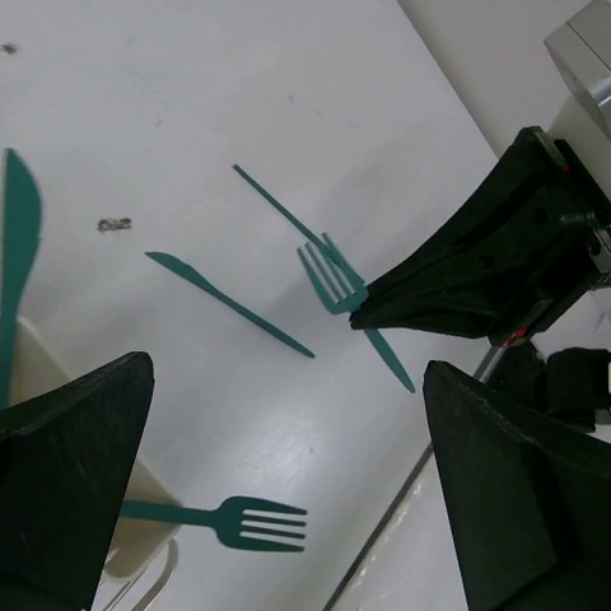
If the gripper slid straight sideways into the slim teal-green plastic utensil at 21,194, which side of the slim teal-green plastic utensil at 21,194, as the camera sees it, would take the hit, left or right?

right

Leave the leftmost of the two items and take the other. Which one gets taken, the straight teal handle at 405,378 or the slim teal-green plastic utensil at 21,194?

the straight teal handle

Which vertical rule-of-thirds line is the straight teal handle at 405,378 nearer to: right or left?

right

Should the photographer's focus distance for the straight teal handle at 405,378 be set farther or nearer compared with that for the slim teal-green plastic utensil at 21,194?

farther

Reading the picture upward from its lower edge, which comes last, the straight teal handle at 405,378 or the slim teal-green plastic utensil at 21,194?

the slim teal-green plastic utensil

